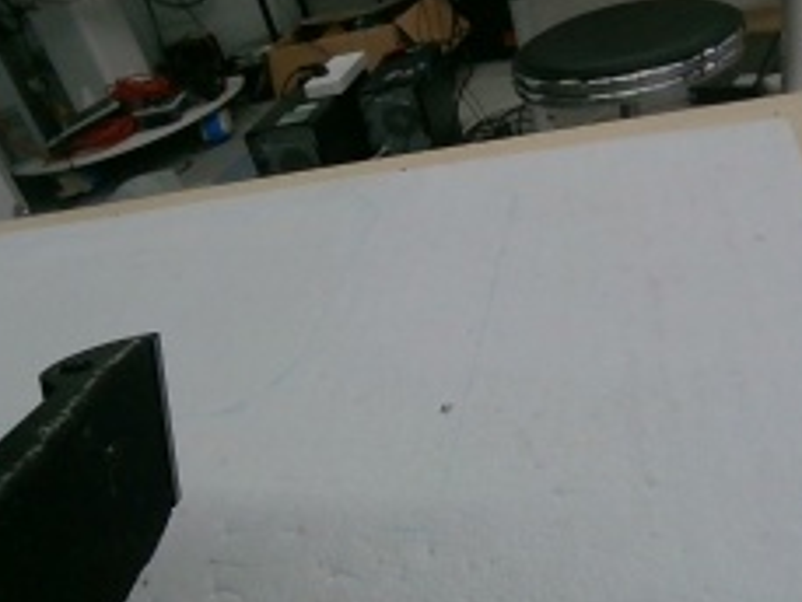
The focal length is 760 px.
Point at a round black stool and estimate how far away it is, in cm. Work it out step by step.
Location: (632, 47)
Edge pixels: (512, 71), (744, 32)
Span in the image = √((744 − 512)² + (71 − 32)²) = 235 px
Physical span ≈ 30.4 cm
Depth = focal length × physical span / span in the image = 760 × 30.4 / 235 = 98.3 cm
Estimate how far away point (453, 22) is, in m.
2.72
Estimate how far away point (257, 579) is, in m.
0.21
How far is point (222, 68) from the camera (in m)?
2.70
